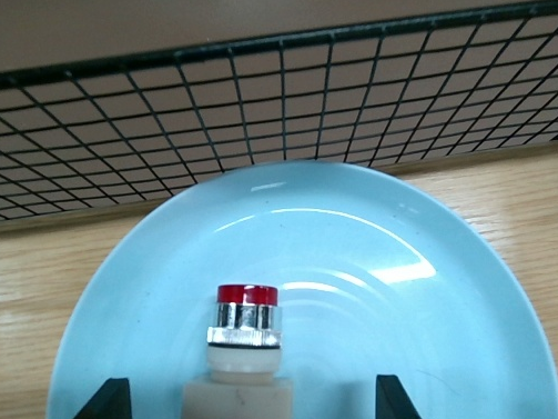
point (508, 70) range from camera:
38.3 centimetres
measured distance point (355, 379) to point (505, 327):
6.3 centimetres
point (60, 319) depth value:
17.9 centimetres
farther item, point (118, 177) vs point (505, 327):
point (118, 177)
